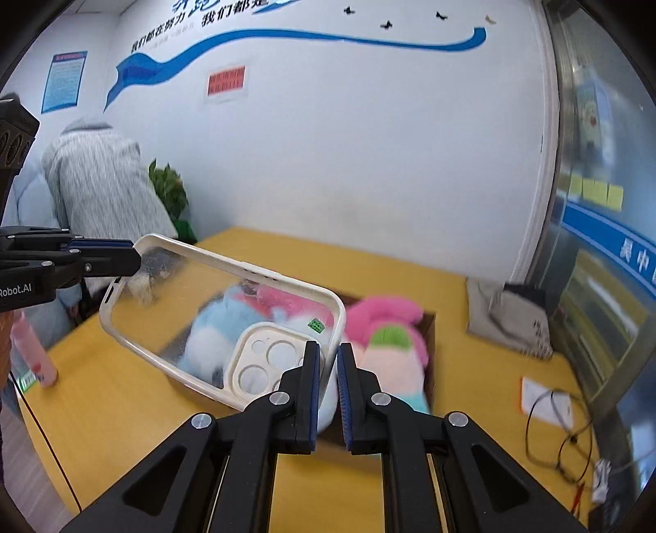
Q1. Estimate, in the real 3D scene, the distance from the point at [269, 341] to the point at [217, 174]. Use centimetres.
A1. 118.6 cm.

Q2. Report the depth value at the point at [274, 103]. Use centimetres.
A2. 82.1 cm.

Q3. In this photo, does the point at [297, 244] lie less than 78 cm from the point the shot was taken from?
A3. Nope.

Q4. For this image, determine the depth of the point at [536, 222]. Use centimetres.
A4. 68.3 cm.

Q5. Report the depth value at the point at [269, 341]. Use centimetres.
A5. 13.0 cm.

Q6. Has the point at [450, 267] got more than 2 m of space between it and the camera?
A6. Nope.

